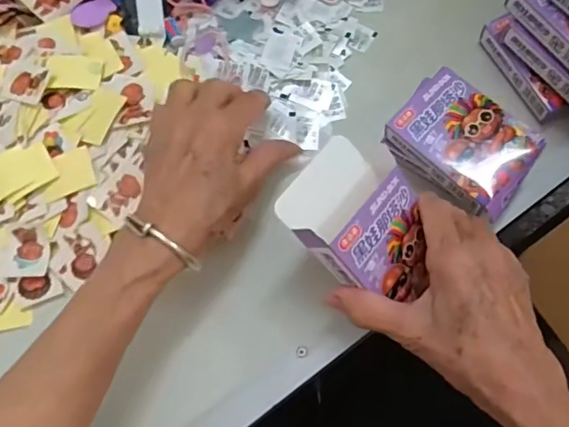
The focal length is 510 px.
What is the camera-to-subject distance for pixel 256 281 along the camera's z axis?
14.89 inches

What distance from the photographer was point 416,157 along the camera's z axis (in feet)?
1.136

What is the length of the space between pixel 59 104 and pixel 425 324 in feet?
1.024

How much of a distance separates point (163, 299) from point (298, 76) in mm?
197

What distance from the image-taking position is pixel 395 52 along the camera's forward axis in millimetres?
416

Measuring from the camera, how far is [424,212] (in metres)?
0.300

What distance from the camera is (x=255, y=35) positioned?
1.372 feet

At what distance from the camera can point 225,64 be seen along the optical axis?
414 mm

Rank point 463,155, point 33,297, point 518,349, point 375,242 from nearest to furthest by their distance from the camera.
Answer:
point 518,349 < point 375,242 < point 463,155 < point 33,297

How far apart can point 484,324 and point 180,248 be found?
177 mm

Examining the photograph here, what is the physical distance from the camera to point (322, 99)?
406 mm

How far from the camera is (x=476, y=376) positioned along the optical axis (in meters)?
0.251

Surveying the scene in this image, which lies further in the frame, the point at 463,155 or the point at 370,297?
the point at 463,155

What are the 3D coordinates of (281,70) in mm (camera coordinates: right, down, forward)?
(0, -114, 405)

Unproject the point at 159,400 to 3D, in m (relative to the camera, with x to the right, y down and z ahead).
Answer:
(-0.081, 0.126, 0.368)

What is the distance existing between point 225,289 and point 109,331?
98mm

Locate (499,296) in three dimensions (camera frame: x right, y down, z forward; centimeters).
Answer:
(11.8, 4.5, 26.2)

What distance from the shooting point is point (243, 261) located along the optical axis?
0.381m

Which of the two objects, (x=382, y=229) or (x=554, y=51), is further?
(x=554, y=51)

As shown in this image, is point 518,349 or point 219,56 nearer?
point 518,349

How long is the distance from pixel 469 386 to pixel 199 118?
0.222 m

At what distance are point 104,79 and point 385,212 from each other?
25.3 cm

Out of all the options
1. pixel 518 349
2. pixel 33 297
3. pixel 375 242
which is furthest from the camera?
pixel 33 297
